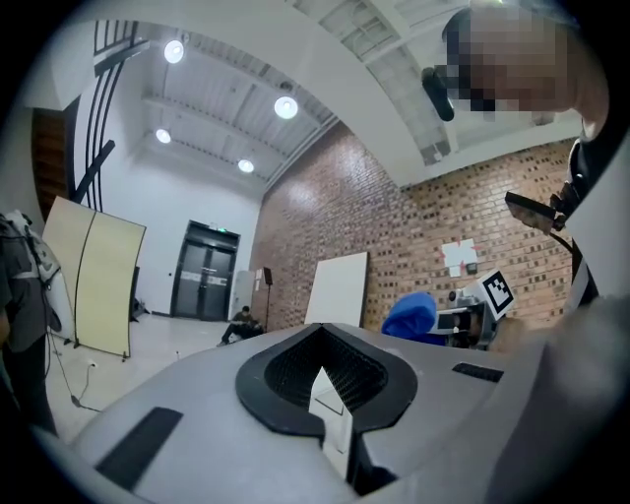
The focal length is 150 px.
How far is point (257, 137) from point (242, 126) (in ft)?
2.023

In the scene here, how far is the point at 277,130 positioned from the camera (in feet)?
12.902

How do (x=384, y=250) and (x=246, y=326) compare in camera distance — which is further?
(x=246, y=326)

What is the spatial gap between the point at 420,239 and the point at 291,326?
2.484 metres

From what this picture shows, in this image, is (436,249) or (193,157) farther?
(193,157)

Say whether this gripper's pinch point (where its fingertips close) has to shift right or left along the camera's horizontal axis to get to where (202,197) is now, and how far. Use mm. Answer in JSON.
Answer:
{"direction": "left", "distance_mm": 4236}

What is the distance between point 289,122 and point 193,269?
18.317 ft

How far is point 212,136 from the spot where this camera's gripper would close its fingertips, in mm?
6651

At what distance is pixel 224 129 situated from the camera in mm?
3461

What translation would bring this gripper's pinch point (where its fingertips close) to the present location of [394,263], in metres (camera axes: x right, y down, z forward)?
(0.812, 0.092, 1.421)

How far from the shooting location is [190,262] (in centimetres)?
401.5

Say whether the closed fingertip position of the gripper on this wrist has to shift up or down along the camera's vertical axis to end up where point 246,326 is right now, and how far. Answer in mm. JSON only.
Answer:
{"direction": "down", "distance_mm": 1613}

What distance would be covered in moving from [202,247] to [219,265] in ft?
2.780

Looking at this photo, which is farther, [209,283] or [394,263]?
[209,283]

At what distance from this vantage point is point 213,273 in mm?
4502

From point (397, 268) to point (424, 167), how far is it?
1139mm

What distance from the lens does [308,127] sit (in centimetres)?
381.8

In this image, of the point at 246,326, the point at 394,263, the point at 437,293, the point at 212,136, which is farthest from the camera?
the point at 212,136

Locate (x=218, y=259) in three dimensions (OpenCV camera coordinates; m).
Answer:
(-3.581, 0.330, 4.689)

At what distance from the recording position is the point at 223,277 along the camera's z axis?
473.9cm

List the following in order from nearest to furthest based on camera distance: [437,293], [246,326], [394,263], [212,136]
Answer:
[437,293]
[394,263]
[246,326]
[212,136]

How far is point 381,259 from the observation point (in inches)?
65.19

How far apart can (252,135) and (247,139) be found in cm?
26.5

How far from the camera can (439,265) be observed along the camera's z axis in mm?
1175

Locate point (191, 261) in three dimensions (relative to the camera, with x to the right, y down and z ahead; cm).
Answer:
(-422.2, 37.3, 404.5)

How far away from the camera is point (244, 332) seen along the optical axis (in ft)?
9.435

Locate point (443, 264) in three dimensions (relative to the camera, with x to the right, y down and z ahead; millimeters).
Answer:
(1152, 133, 1150)
